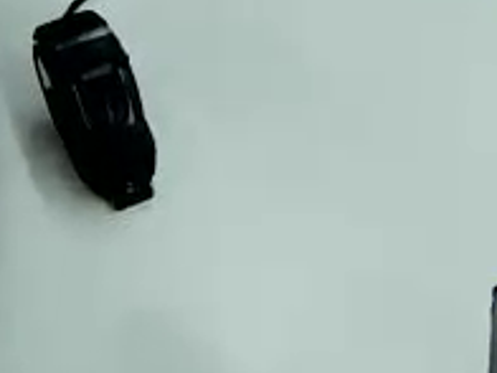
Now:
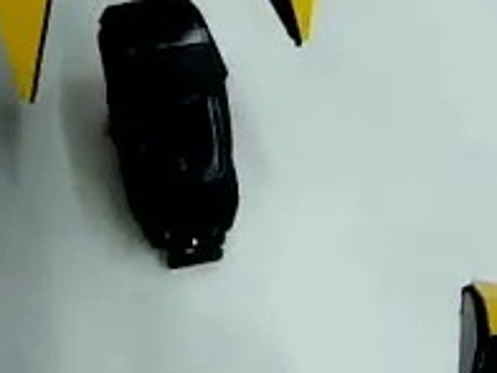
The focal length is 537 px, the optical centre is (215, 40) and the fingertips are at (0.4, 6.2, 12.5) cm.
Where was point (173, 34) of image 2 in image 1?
[86, 31]
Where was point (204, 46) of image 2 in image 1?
[109, 38]
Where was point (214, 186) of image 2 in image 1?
[133, 130]
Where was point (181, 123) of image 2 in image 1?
[102, 88]
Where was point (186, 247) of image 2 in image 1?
[124, 191]
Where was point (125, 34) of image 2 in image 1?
[52, 38]
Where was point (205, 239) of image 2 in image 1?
[138, 181]
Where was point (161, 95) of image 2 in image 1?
[83, 70]
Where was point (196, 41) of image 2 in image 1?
[103, 35]
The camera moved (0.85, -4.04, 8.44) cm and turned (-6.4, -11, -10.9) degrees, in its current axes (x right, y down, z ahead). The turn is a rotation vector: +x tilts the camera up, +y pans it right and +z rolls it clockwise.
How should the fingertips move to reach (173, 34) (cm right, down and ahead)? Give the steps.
In image 1: (86, 31)
Lens distortion: small
Without the rotation = (86, 31) rotated by (6.4, 11, 10.9) degrees = (200, -42)
Disparity in y = -42 - 34 = -76 px
Pixels from centre = -42 - 40 = -82 px
Depth = (focal length * move down - pixels from centre * move ahead) / disparity = (537 * (-4.04) - (-82) * 8.44) / (-76) = (-2169.48 - (-692.08)) / (-76) = -1477.4 / (-76) = 19.4 cm
Right of the camera = (x - centre x) * depth / focal length = (173 - 215) * 19.4 / 537 = -1.5 cm
Down from the camera = (y - centre y) * depth / focal length = (34 - 40) * 19.4 / 537 = -0.2 cm
Offset = (right, down, depth) - fingertips = (-1.5, -0.2, 19.4) - (0.4, 6.2, 12.5) = (-1.9, -6.4, 6.9) cm
Between the fingers? no
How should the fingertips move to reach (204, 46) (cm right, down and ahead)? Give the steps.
In image 1: (109, 38)
Lens distortion: small
Without the rotation = (109, 38) rotated by (6.4, 11, 10.9) degrees = (220, -32)
Disparity in y = -32 - 46 = -78 px
Pixels from centre = -32 - 40 = -72 px
Depth = (focal length * move down - pixels from centre * move ahead) / disparity = (537 * (-4.04) - (-72) * 8.44) / (-78) = (-2169.48 - (-607.68)) / (-78) = -1561.8 / (-78) = 20.0 cm
Right of the camera = (x - centre x) * depth / focal length = (204 - 215) * 20.0 / 537 = -0.4 cm
Down from the camera = (y - centre y) * depth / focal length = (46 - 40) * 20.0 / 537 = 0.2 cm
Offset = (right, down, depth) - fingertips = (-0.4, 0.2, 20.0) - (0.4, 6.2, 12.5) = (-0.8, -6.0, 7.5) cm
Between the fingers? no
